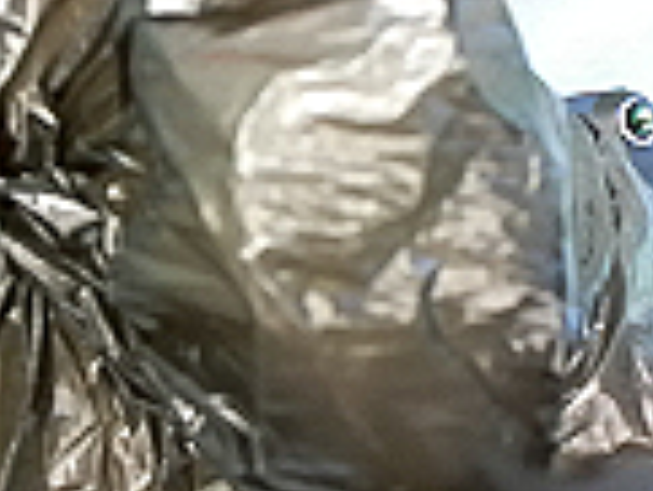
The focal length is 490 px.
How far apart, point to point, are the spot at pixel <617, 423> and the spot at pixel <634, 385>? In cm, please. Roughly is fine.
1 centimeter.
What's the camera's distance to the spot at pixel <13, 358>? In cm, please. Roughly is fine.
13 centimeters.
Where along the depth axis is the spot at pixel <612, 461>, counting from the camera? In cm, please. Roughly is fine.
13 centimeters.
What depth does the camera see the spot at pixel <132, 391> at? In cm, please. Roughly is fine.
13 centimeters.
